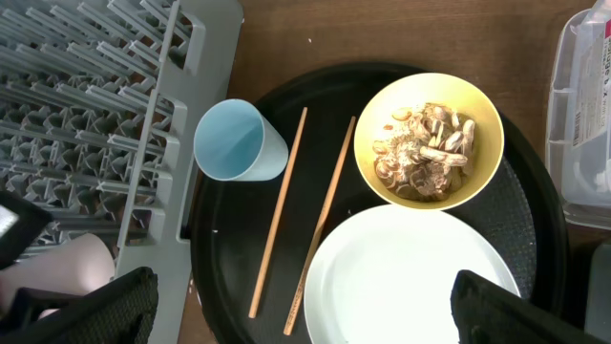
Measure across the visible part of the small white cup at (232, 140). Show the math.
Real size: about 8.7 cm
Opposite edges: (194, 140), (283, 140)
Apparent size = 283 - 194 = 89 px
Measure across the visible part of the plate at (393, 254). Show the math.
Real size: about 17.5 cm
Opposite edges: (307, 275), (509, 272)
Apparent size = sqrt((509 - 307)^2 + (275 - 272)^2) = 202 px
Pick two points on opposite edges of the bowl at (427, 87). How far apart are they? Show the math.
Real size: about 12.0 cm
Opposite edges: (354, 141), (503, 141)
Apparent size = 503 - 354 = 149 px
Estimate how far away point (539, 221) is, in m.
0.258
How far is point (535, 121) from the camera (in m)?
0.281
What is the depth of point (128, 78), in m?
0.446
